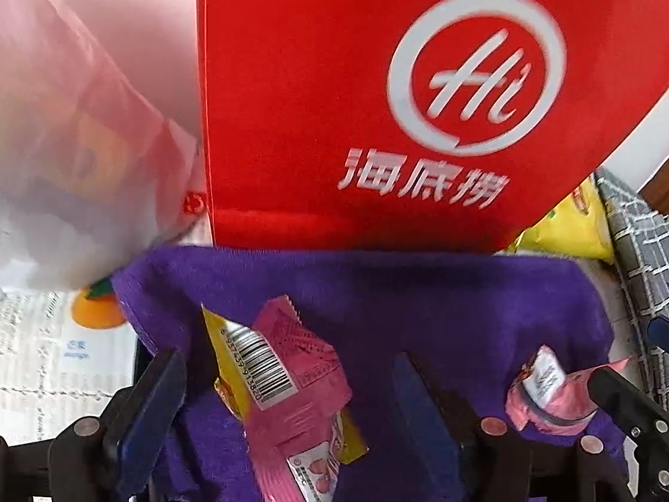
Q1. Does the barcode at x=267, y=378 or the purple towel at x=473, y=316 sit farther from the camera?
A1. The purple towel.

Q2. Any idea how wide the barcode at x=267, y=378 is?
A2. Approximately 1.5 centimeters.

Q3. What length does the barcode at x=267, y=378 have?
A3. Approximately 3.5 centimeters.

